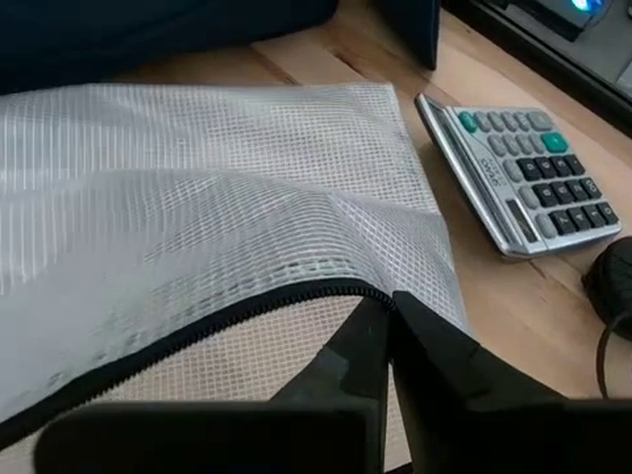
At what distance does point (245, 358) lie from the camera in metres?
0.219

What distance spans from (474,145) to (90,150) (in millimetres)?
235

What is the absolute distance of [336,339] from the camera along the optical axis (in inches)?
3.02

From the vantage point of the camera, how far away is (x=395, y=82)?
1.105 ft

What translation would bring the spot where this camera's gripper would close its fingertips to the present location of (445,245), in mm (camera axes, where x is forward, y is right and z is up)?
(160, 63, 13)

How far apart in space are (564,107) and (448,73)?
0.362ft

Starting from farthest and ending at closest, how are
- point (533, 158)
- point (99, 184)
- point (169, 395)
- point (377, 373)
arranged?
point (533, 158) > point (99, 184) > point (169, 395) > point (377, 373)

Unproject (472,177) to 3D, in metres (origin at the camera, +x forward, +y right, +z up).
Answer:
(0.268, 0.101, 0.039)

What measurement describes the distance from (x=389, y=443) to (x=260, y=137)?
194 millimetres

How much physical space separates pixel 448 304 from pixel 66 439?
227mm

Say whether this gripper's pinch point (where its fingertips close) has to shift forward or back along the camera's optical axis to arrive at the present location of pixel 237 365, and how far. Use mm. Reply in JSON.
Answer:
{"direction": "forward", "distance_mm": 108}

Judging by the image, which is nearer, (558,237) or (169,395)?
(169,395)

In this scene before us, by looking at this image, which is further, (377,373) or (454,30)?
(454,30)

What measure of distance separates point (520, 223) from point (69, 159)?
0.867 ft

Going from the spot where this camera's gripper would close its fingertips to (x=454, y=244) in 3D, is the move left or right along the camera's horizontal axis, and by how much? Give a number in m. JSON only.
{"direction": "right", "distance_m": 0.071}

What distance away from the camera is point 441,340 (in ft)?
0.245

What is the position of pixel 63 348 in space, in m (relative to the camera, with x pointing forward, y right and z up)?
(0.196, -0.110, -0.049)

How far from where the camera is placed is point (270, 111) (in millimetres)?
290

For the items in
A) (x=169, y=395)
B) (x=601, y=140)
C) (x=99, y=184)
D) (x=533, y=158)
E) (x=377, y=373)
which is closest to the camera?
(x=377, y=373)

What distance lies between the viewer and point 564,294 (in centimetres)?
26.8

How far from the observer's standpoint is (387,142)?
29.9 centimetres

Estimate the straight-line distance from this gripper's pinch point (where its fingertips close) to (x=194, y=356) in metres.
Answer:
0.139

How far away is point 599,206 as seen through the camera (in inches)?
11.21

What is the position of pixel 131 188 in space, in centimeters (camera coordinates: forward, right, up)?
(24.5, -10.1, 2.7)

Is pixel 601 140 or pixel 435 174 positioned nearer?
pixel 435 174

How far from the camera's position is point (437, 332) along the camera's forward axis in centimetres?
7.8

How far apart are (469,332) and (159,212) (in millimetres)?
187
